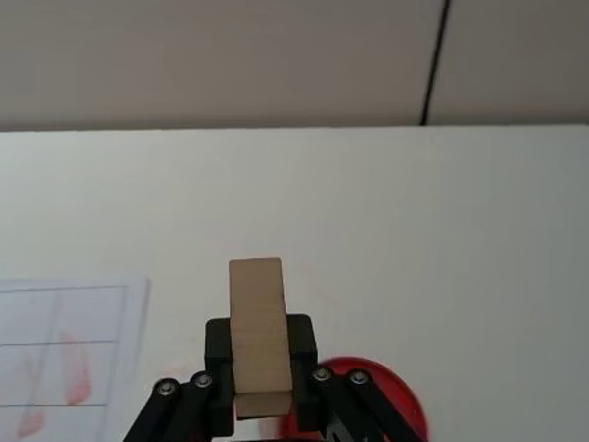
Out of the stamp at x=260, y=332 and pixel x=358, y=93, the one further from the camera is pixel x=358, y=93.
A straight line from pixel x=358, y=93 to pixel x=164, y=154 would be 13.7cm long.
The estimated depth of pixel x=155, y=130 from the camera is 37.0cm.
Of the pair pixel x=164, y=154 and pixel x=196, y=262, the one farther out is pixel x=164, y=154.
